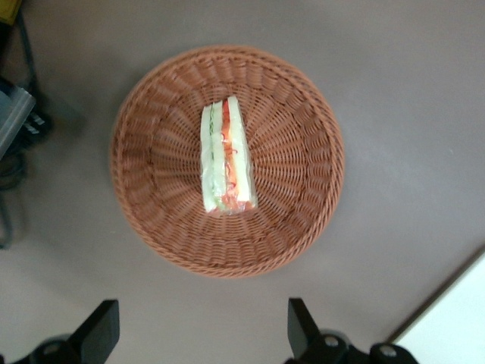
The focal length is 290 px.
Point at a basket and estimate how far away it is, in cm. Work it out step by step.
Location: (303, 220)
Endpoints: (182, 54), (273, 268)
Span in pixels = √((273 − 182)² + (268 − 54)²) = 233 px
Physical span ≈ 29.3 cm
Depth = focal length × physical span / span in pixels = 290 × 29.3 / 233 = 36.5 cm
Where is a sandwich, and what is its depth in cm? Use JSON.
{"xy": [226, 155], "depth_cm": 32.2}
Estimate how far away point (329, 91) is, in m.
0.396
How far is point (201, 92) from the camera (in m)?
0.388
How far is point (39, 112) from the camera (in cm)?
39.9
